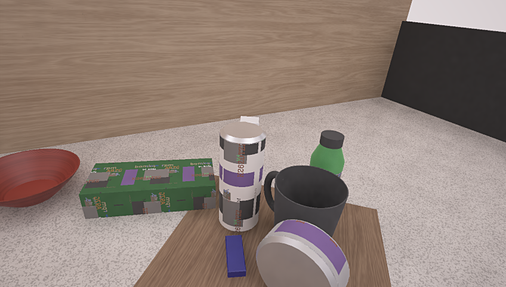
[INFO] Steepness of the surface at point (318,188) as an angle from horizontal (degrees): 85
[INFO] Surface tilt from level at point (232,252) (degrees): 0
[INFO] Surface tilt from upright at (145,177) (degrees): 90
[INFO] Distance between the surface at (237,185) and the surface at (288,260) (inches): 4
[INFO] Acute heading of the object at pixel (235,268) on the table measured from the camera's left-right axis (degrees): 82
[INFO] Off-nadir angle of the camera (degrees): 63
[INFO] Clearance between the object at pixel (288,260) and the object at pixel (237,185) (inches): 2
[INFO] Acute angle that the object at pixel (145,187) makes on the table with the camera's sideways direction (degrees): 11
